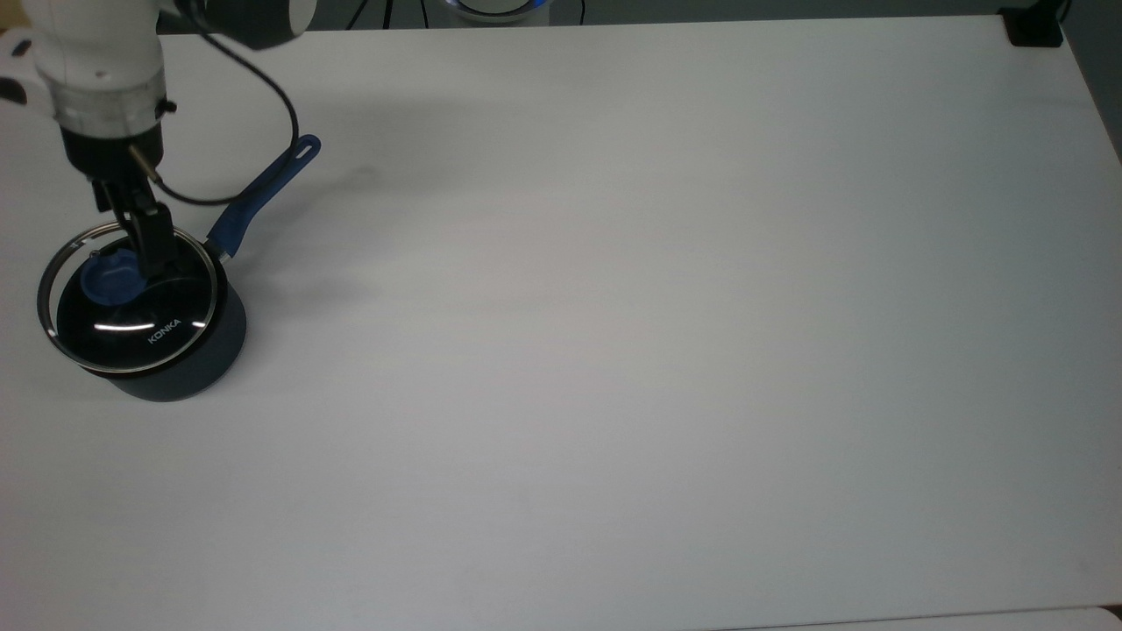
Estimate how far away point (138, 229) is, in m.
0.666
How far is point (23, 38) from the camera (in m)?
0.599
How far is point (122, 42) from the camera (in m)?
0.553
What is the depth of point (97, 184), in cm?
74.0
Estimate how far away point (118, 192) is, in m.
0.672
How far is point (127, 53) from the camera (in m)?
0.565
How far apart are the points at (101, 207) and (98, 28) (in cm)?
27.7
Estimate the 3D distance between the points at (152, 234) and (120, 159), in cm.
7.0
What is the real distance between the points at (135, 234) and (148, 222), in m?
0.044
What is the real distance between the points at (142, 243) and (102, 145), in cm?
9.1
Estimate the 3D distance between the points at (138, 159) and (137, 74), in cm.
8.9
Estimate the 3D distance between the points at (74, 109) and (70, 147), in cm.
5.8
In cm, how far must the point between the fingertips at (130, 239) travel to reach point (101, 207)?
4.4
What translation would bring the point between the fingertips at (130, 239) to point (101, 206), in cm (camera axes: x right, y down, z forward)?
-3.0, -3.3, 0.3
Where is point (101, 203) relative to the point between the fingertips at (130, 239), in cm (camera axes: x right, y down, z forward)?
-2.9, -3.5, 0.1
